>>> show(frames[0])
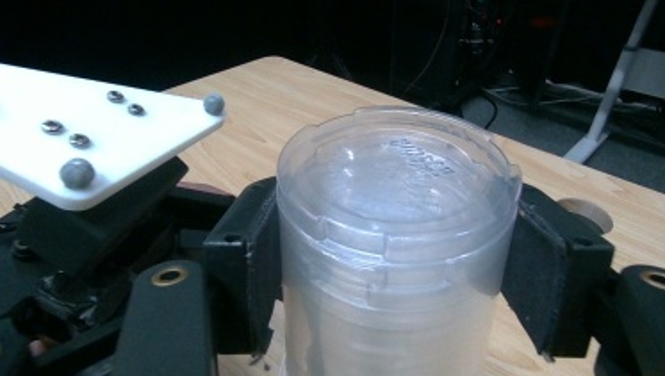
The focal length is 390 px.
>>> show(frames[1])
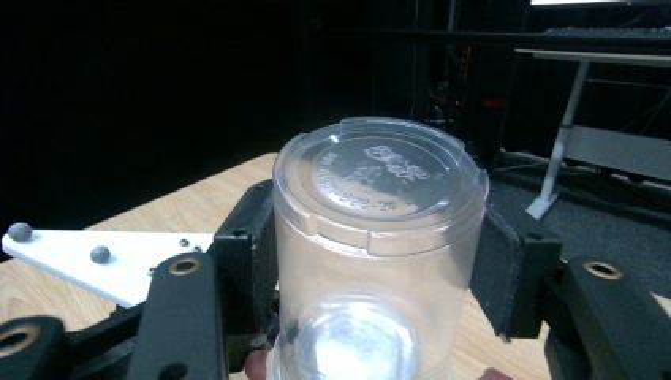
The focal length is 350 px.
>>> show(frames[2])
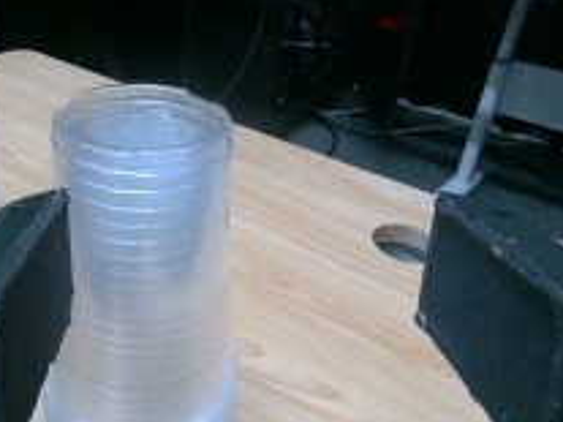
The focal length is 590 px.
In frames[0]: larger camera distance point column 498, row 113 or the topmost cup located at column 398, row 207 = point column 498, row 113
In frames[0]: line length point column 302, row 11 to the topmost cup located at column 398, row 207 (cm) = 150.4
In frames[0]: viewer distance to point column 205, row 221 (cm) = 16.9
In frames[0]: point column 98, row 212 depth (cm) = 11.3
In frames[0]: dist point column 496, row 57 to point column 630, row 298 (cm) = 213.3
